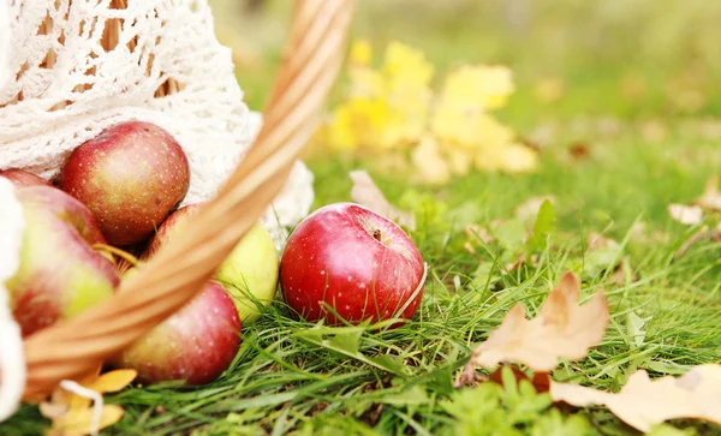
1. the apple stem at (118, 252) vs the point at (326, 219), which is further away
The point at (326, 219) is the more distant one.
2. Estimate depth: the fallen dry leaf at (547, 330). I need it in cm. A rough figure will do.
About 50 centimeters.
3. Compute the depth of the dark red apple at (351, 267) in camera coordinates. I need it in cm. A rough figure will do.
It's roughly 57 centimeters from the lens.
